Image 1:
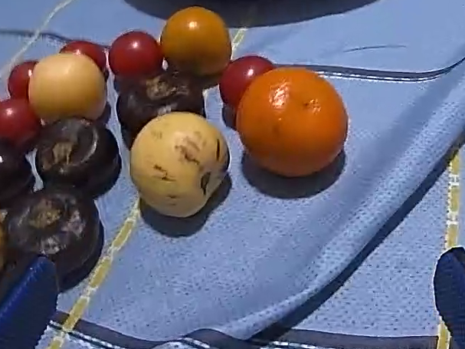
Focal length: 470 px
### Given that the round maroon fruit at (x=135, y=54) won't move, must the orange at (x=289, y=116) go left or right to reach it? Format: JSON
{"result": "left"}

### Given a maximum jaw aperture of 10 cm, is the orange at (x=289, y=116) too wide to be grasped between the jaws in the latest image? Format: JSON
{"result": false}

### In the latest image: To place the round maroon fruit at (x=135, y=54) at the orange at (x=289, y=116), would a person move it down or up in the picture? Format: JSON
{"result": "down"}

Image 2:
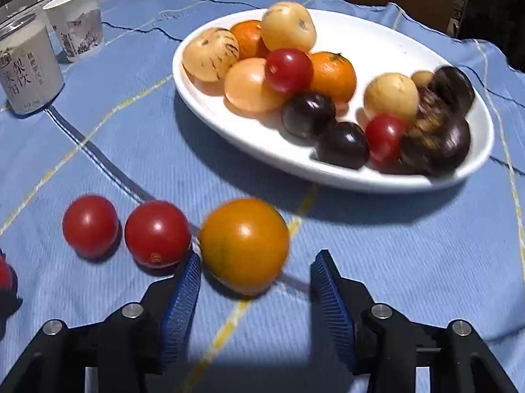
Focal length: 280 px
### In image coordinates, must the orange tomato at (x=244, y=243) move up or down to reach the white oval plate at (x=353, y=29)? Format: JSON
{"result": "up"}

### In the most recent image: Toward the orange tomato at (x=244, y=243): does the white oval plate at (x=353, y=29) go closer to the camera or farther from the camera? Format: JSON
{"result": "closer"}

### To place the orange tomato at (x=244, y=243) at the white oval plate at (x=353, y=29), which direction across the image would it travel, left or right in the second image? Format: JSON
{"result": "right"}

